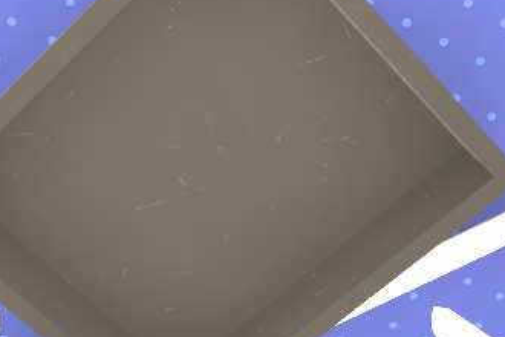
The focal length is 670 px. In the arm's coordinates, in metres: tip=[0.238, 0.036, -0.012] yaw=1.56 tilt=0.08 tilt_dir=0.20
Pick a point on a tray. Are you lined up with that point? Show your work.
Tray: pixel (208, 161)
Where the gripper would land: (207, 181)
Error right in the picture: about 0.001 m
Error up in the picture: about 0.008 m
Picture right, in the arm's axes = (cos(yaw), sin(yaw)) = (cos(1.56), sin(1.56)) = (0.011, 1.000)
Picture up, in the arm's axes = (-sin(yaw), cos(yaw)) = (-1.000, 0.011)
Move = error right * picture right + error up * picture up = 0.001 * (0.011, 1.000) + 0.008 * (-1.000, 0.011) = (-0.008, 0.001) m
Target = tip + move = (0.238, 0.036) + (-0.008, 0.001) = (0.230, 0.037) m
Distance to move = sqrt((-0.008)^2 + 0.001^2) = 0.008 m
Lined up (within 0.02 m)? 0.008 < 0.02, so yes
